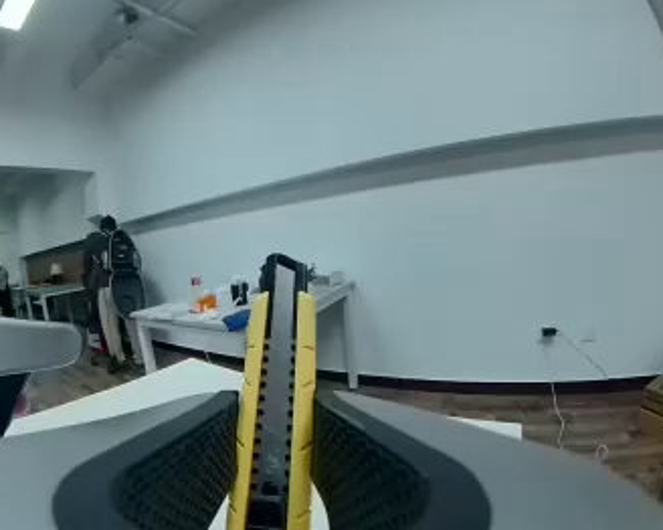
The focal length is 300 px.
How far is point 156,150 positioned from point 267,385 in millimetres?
3041

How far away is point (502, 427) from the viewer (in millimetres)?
413

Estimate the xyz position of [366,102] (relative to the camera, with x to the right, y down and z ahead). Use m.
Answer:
(0.223, -0.931, 1.633)

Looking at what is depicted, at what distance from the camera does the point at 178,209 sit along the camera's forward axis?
2.461m

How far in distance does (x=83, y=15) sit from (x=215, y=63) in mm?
1335

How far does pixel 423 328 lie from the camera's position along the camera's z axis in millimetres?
1810

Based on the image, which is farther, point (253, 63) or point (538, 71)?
point (253, 63)

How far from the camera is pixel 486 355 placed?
1.685m

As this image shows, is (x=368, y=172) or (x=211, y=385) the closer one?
(x=211, y=385)

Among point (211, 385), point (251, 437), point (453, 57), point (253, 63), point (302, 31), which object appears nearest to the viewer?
point (251, 437)

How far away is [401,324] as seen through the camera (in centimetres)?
186.3

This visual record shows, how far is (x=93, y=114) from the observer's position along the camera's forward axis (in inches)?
105.18

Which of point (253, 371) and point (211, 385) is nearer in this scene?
point (253, 371)

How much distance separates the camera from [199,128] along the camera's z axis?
218.4cm

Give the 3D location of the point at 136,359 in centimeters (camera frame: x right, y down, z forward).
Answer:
(-171.2, 87.0, 233.6)

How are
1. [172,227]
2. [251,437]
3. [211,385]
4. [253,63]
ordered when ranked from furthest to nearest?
[172,227], [253,63], [211,385], [251,437]

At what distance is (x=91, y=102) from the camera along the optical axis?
8.565 ft

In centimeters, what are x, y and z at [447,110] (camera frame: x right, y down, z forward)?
(62.8, -79.7, 147.2)

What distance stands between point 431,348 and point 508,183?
1.025 metres

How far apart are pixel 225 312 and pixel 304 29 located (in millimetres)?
1841

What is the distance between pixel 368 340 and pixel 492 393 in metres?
0.816

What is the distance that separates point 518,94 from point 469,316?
1195mm

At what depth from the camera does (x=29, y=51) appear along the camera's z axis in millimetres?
1667
